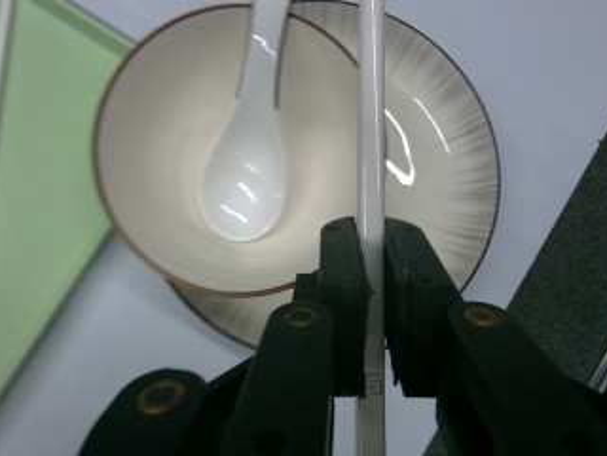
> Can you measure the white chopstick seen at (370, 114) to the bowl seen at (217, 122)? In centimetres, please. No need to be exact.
12
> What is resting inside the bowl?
It is a white spoon with a glossy surface.
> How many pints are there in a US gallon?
There are 8 pints in a US gallon.
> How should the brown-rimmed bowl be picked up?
Grip it gently by the rim and keep it level so that what's inside doesn't slide out.
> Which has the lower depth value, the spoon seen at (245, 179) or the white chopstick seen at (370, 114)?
white chopstick
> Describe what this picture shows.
A dark gripper holds a thin white stick above a white bowl with a spoon in it, which sits over a plate on a pale surface, with a green tray-like object to the left.
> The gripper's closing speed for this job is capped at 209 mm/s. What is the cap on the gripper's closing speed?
209 mm/s
